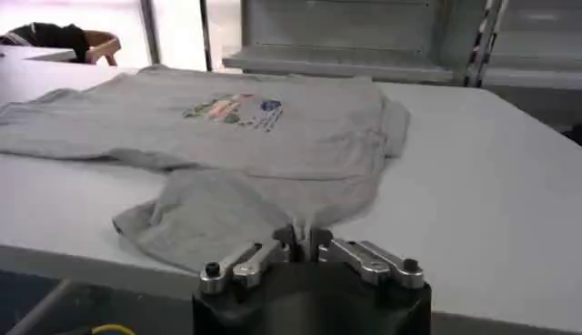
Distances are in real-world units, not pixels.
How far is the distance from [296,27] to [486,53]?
86.1 cm

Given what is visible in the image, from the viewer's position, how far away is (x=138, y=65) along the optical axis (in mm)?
2005

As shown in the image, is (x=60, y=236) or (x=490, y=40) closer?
(x=60, y=236)

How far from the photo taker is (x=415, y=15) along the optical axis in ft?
4.518

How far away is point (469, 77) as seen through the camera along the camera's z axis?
1021mm

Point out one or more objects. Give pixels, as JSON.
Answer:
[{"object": "shirt", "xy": [265, 137]}]

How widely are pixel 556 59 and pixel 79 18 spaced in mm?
2535

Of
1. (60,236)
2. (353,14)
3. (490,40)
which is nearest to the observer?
(60,236)

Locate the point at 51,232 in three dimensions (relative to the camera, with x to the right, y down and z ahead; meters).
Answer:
(-0.216, 0.052, 0.264)

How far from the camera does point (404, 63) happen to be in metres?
1.117

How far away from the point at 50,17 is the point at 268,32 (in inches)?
56.32

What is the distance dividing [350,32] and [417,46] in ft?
0.996

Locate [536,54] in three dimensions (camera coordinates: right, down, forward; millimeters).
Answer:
(910, -448, 1122)

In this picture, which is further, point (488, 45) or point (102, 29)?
point (102, 29)

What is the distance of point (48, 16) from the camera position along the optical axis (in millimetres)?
1830

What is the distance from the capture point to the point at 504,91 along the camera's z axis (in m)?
1.467

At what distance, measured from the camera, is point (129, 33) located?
190.8cm

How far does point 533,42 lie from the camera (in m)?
1.325
